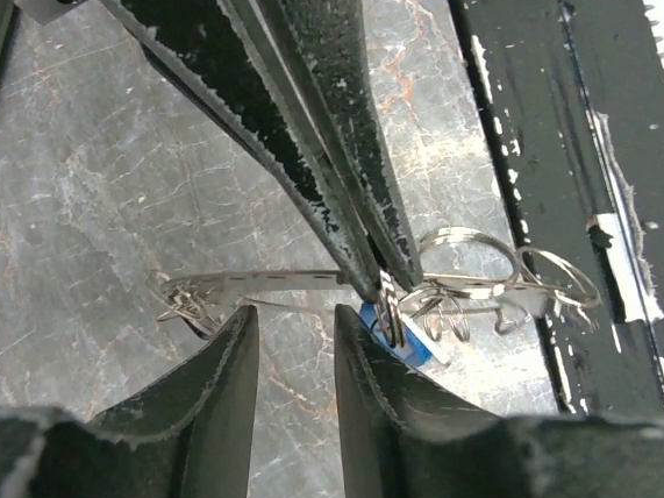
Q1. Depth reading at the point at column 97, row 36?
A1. 0.325 meters

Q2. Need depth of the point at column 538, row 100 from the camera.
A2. 0.332 meters

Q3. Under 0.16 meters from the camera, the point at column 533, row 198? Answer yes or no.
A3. No

